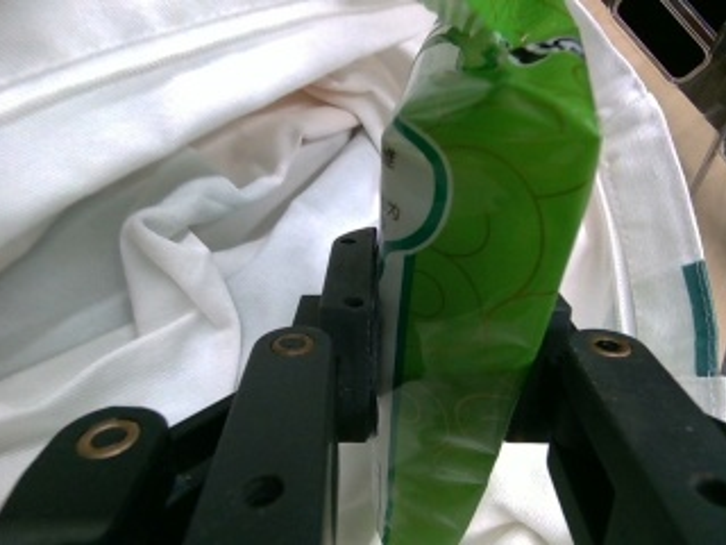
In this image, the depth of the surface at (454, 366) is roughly 7.7 cm.
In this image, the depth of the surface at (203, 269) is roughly 15.9 cm.
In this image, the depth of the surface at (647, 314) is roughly 17.5 cm.
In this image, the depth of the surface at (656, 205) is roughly 17.9 cm.
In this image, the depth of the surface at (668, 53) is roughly 44.6 cm.
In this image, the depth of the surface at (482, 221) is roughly 6.4 cm.
